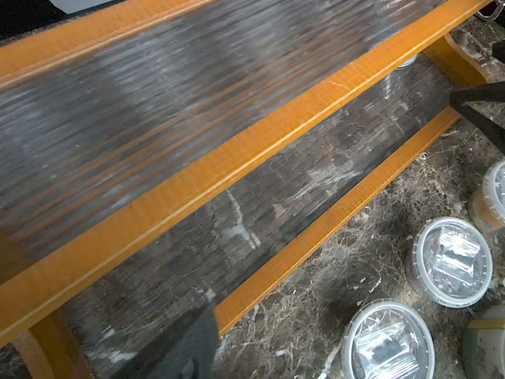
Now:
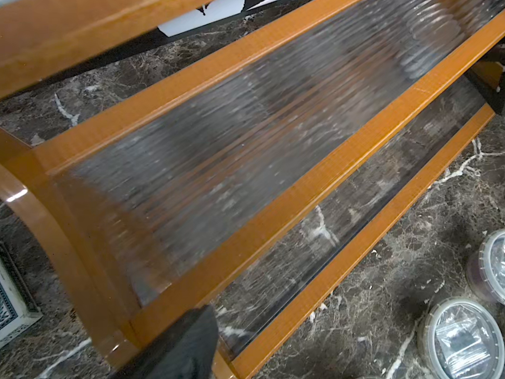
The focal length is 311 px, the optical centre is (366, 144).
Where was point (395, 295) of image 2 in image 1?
[323, 299]
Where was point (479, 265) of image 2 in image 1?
[412, 260]
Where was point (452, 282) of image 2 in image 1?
[390, 279]
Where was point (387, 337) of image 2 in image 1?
[311, 348]
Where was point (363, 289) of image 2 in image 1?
[285, 294]
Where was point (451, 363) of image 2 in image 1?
[372, 378]
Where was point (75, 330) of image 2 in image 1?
out of view
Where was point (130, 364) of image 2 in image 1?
on the gripper
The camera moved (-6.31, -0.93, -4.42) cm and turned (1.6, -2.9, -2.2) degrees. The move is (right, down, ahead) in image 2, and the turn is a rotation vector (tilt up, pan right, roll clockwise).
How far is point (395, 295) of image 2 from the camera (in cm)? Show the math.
Same point in image 1: (323, 299)
Lens distortion: small, but non-square pixels can throw off triangulation
Depth by eye ≈ 33.7 cm
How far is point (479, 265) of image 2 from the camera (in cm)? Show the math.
Same point in image 1: (412, 260)
Lens distortion: small, but non-square pixels can throw off triangulation
Depth by eye ≈ 31.2 cm
